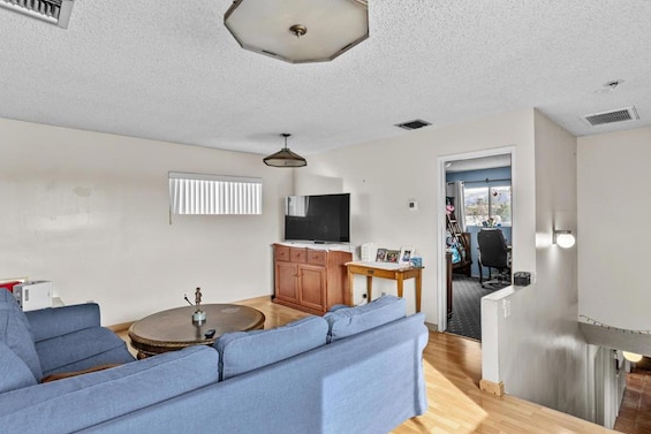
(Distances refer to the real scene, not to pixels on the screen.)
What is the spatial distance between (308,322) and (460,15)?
5.79ft

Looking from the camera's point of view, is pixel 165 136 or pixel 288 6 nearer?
pixel 288 6

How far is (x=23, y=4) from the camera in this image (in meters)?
1.62

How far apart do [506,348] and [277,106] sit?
286cm

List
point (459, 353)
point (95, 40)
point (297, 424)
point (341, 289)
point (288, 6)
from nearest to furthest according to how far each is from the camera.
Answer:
point (288, 6) → point (297, 424) → point (95, 40) → point (459, 353) → point (341, 289)

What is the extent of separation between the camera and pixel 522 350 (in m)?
3.14

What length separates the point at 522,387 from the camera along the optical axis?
3123 millimetres

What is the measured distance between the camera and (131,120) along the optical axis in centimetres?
358

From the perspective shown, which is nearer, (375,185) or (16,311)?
(16,311)

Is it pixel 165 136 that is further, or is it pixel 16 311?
pixel 165 136

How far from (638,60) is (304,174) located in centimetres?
430

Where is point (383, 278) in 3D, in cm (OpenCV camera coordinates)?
(68, 72, 415)

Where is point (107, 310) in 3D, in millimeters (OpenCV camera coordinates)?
(-2609, 1115, 4102)

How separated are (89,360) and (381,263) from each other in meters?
3.10

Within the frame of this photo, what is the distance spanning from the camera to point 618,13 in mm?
1801

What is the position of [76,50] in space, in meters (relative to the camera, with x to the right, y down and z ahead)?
(-1.52, -1.02, 2.06)

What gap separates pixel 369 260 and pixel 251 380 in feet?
10.8

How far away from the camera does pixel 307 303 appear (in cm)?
500

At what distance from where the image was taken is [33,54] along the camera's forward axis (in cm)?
211

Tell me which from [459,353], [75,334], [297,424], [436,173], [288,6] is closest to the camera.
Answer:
[288,6]

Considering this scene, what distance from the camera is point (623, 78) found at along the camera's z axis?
8.80 ft

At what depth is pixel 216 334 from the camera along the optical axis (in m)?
2.59

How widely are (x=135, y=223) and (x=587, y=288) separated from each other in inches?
233
